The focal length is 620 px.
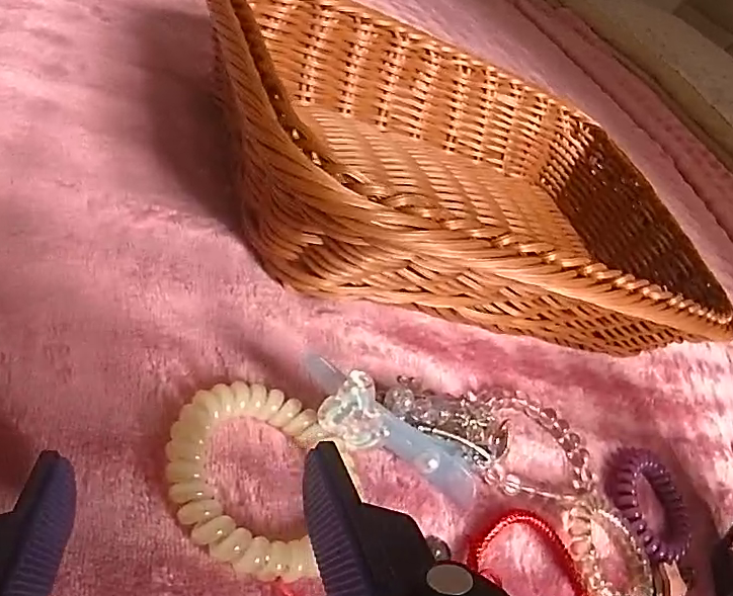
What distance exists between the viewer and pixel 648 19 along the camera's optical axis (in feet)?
4.49

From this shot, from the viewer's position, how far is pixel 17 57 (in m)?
0.23

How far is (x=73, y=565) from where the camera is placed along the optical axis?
11.3 centimetres

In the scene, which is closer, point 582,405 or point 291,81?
point 582,405

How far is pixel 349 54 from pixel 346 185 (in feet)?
0.60

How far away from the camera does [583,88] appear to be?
921 millimetres

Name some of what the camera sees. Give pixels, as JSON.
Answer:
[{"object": "woven basket", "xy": [296, 207]}, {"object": "cream coil band", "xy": [194, 501]}, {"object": "purple coil band", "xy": [645, 491]}]

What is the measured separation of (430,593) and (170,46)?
29.8 cm

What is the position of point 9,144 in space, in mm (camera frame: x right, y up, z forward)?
(-122, 56, 187)

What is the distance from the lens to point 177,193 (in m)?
0.21

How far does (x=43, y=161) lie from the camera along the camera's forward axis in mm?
190

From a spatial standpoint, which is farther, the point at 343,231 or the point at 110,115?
the point at 110,115

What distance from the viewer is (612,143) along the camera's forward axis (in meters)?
0.39

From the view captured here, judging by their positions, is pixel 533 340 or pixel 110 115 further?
pixel 533 340

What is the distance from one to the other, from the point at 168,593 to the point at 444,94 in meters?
0.31

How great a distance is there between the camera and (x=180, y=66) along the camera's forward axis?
0.937 ft

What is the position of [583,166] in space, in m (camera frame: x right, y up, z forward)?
(0.151, 0.087, 0.401)
